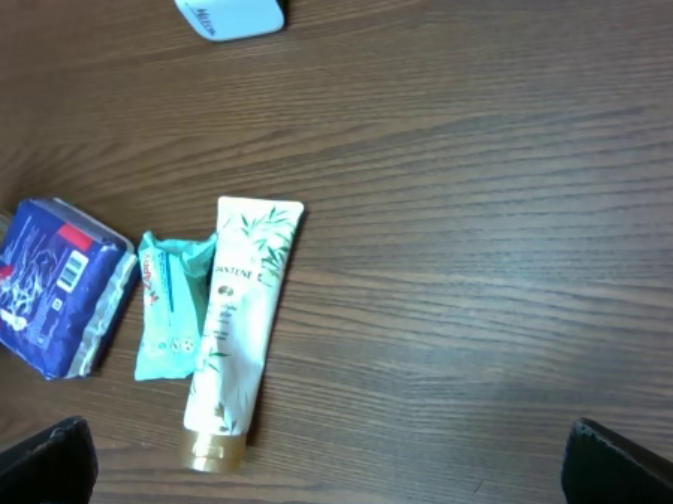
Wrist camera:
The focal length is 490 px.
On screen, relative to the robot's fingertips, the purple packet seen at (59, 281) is higher.
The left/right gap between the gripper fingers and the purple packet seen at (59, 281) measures 22.8 centimetres left.
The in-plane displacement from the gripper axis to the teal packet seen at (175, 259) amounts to 12.4 centimetres left and 8.7 centimetres down.
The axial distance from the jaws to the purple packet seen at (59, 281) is 29.2 centimetres.
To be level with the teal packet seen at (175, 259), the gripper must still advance 28.9 centimetres.
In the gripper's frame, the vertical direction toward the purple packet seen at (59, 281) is down.
